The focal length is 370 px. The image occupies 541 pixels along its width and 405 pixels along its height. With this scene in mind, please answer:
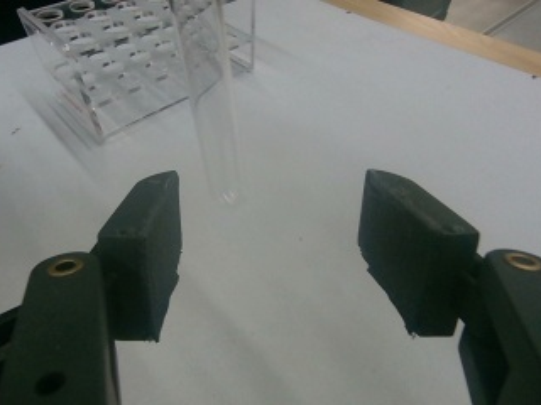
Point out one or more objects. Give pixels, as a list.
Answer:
- acrylic rack [132,76]

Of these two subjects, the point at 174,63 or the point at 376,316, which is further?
the point at 174,63

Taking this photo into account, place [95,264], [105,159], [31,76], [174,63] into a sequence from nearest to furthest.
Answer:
[95,264]
[105,159]
[174,63]
[31,76]

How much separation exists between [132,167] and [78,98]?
2.37 inches

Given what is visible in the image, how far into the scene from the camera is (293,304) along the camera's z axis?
189 millimetres

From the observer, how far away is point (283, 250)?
21.0 cm

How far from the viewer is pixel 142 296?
0.074 metres

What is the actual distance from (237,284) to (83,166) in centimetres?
14.3

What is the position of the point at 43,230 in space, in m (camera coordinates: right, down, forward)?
(-0.137, 0.017, 0.212)

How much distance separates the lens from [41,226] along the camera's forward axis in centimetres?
21.3

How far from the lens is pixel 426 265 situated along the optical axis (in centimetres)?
7.8

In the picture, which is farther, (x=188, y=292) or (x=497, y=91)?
(x=497, y=91)

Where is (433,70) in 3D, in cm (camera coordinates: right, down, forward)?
(14.9, -12.1, 34.6)

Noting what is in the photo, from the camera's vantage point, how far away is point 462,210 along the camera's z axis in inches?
9.27

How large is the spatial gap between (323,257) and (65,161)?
0.624ft

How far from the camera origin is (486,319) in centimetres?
7.1

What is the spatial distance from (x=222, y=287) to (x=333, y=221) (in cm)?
7.9

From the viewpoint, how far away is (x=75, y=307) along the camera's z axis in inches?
2.30
